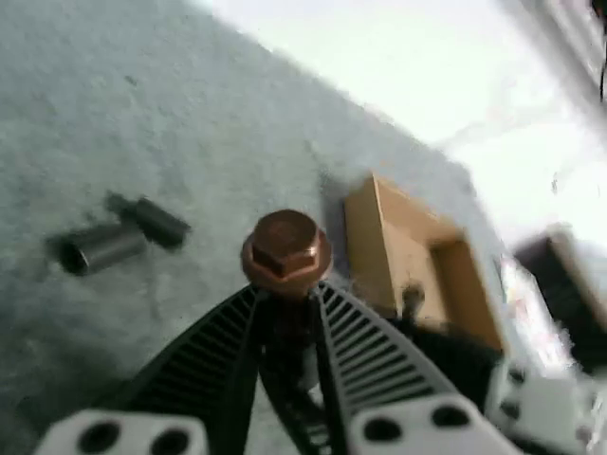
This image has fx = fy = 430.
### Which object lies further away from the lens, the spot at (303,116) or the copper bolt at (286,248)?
spot at (303,116)

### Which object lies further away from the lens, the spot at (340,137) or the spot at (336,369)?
spot at (340,137)

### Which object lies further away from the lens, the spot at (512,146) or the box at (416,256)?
spot at (512,146)

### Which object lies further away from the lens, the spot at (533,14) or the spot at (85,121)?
spot at (533,14)

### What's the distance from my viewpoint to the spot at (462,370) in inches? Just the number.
4.9

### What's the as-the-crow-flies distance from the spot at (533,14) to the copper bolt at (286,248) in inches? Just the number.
21.2

